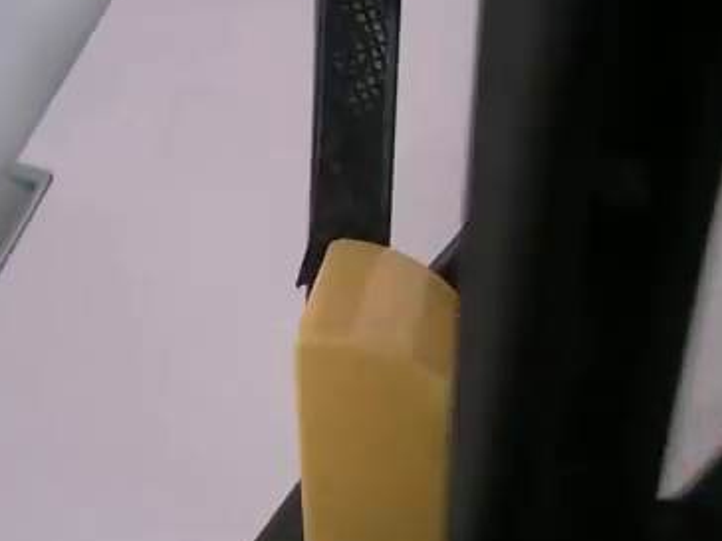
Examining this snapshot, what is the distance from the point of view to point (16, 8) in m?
0.416

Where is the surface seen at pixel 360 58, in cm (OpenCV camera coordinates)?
(0.0, -2.6, 9.4)

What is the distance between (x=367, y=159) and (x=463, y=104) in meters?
0.233

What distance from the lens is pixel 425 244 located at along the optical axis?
0.986 feet

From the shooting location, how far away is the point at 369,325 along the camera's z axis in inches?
2.84

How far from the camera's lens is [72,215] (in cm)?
38.3

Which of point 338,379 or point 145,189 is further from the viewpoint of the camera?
point 145,189

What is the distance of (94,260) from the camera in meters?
0.366

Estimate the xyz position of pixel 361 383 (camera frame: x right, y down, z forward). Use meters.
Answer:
(0.000, 0.010, 0.070)

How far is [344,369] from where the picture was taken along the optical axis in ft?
0.229

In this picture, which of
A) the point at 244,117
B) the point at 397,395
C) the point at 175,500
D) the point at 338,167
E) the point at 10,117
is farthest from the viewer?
the point at 10,117

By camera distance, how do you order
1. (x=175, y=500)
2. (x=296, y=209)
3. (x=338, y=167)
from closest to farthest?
(x=338, y=167) → (x=175, y=500) → (x=296, y=209)

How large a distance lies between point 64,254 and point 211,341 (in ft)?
0.327

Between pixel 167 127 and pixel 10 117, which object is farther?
pixel 10 117

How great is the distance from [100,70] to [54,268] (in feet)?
0.370

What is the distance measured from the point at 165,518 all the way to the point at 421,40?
0.727 ft

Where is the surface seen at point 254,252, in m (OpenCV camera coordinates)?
(-0.044, -0.008, 0.332)

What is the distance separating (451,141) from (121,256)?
0.517ft

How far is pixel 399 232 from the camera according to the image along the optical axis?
1.009ft

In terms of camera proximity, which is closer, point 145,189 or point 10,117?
point 145,189

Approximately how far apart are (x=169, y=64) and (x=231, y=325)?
154 millimetres

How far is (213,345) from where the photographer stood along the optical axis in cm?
32.3

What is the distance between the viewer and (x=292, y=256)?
1.062 ft
